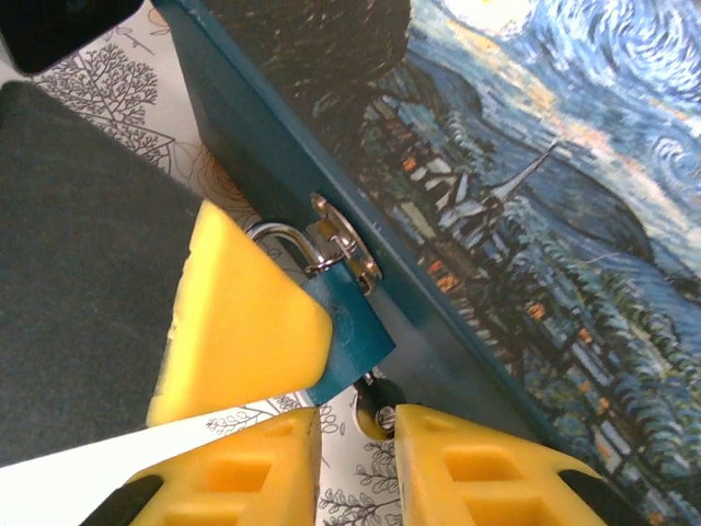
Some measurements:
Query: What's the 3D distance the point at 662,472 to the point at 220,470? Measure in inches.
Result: About 3.0 in
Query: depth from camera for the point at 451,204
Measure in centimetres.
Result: About 8.4 cm
